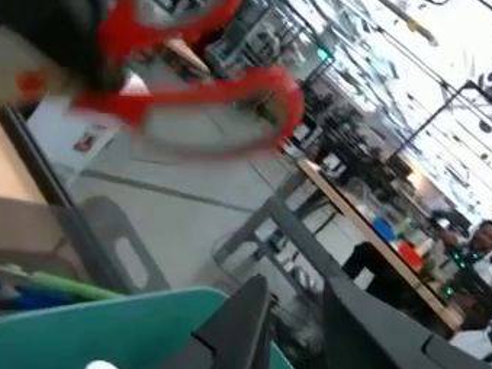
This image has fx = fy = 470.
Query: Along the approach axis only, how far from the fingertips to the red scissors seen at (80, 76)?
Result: 10.3 cm
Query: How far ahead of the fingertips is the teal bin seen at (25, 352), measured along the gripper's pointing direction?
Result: 10.8 cm
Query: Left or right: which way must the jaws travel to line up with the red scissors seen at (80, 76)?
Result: Left
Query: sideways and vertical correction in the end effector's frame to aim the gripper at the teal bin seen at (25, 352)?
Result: 12.8 cm left, 9.7 cm down
